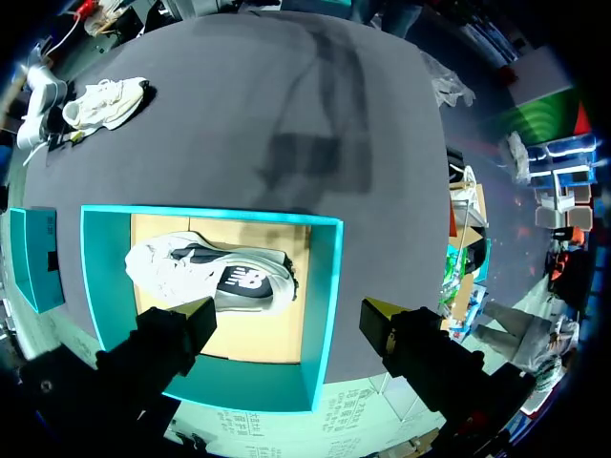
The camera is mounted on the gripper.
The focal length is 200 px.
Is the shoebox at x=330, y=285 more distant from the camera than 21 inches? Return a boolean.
False
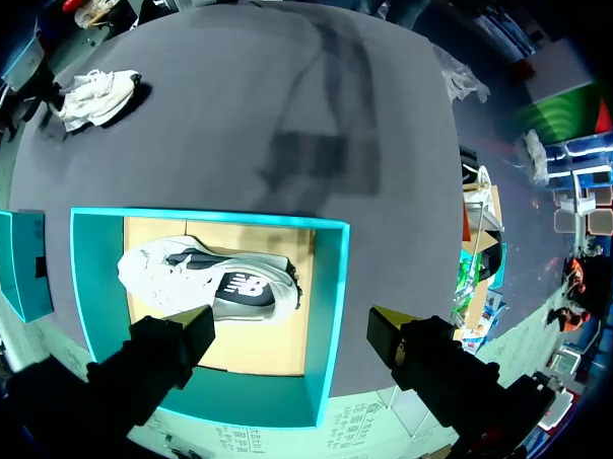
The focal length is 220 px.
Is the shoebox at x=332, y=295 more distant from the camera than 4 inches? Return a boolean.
True
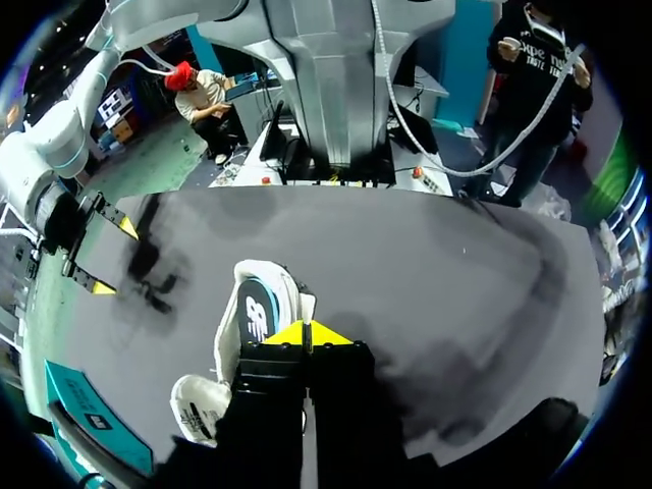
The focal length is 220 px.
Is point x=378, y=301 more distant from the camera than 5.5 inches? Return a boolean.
True
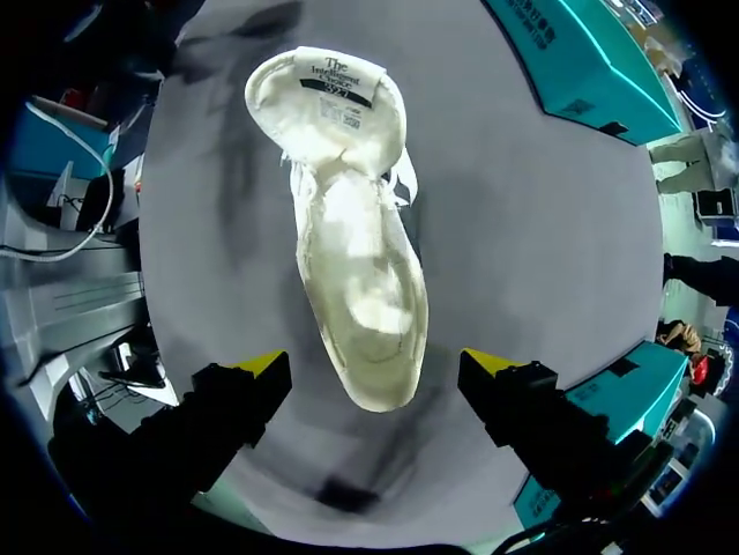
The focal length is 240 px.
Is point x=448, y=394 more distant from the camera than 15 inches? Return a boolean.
False
